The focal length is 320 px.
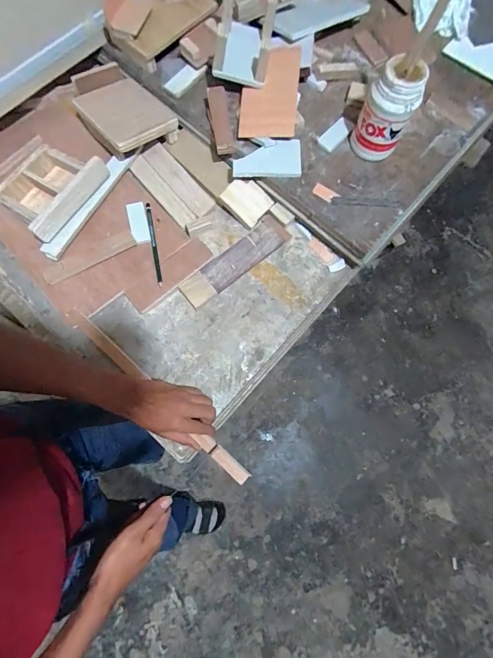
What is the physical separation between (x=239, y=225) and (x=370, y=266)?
0.96m

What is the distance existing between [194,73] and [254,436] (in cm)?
111.5

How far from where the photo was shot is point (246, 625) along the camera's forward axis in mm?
1111

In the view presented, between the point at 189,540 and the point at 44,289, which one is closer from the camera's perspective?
the point at 44,289

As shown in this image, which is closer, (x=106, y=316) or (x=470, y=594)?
(x=106, y=316)

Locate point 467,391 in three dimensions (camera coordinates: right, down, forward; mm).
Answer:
(896, 254, 1304)

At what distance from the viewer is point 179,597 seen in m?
1.12

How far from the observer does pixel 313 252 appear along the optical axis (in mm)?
582

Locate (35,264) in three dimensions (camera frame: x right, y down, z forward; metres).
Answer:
(-0.350, -0.107, 0.534)

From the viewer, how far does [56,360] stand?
381 mm

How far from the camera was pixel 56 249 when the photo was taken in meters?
0.55

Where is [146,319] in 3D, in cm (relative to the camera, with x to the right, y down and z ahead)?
(-16.9, -1.6, 54.6)

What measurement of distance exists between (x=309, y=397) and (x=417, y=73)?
1070 millimetres

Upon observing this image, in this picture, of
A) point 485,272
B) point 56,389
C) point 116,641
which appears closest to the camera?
point 56,389

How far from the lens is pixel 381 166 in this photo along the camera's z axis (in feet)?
1.85

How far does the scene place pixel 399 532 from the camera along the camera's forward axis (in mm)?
1181

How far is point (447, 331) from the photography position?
1.37 m

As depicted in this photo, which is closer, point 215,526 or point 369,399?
point 215,526

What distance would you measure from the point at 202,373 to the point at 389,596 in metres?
1.21

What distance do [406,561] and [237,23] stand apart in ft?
5.29

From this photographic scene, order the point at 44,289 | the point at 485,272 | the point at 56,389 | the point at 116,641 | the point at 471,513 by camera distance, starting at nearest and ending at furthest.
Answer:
1. the point at 56,389
2. the point at 44,289
3. the point at 116,641
4. the point at 471,513
5. the point at 485,272

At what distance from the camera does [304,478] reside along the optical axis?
1.23 metres

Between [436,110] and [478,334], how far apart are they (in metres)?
1.08
